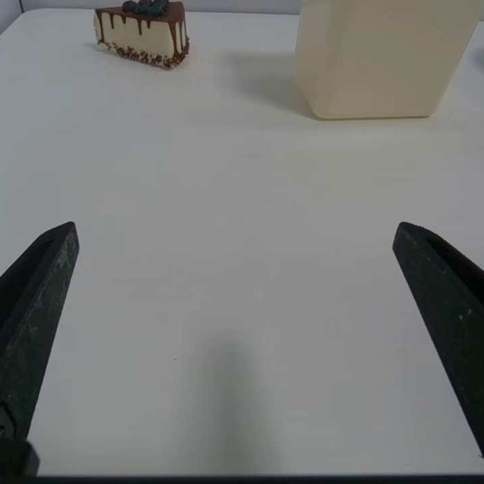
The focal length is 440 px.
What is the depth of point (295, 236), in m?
0.264
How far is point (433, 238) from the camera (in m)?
0.112
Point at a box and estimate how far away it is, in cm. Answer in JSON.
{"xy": [383, 61], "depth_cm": 32.8}
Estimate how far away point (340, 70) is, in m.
0.332
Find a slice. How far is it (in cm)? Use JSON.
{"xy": [141, 33], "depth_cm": 42.4}
